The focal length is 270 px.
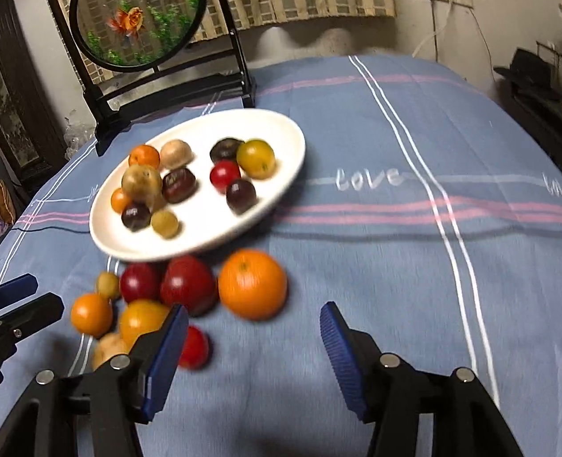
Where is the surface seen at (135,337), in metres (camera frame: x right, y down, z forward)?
(-0.093, 0.070, 0.148)

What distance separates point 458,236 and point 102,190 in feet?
1.263

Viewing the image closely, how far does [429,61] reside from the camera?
1.604ft

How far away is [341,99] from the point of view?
377mm

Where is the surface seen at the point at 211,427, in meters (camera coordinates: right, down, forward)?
(-0.039, 0.120, 0.129)

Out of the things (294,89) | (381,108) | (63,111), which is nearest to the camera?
(381,108)

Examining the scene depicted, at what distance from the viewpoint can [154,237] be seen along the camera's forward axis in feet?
0.819

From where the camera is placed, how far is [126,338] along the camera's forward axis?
150mm

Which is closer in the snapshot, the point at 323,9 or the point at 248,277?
the point at 248,277

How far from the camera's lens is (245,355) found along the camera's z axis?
6.38 inches

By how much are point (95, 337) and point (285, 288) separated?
0.533 feet

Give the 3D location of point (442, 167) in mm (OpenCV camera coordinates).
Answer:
(165, -63, 238)

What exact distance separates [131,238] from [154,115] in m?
0.420

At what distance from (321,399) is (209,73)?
4.012 feet

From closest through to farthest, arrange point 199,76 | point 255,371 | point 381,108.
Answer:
point 255,371
point 381,108
point 199,76

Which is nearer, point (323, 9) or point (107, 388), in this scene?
point (107, 388)

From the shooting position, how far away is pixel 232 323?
0.591 ft

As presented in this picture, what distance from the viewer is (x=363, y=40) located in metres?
0.867

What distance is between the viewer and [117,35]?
0.366m

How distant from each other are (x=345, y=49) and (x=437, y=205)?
1001 mm

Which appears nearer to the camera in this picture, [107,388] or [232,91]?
[107,388]

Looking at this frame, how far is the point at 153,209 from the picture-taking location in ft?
0.915

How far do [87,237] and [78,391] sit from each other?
295 millimetres
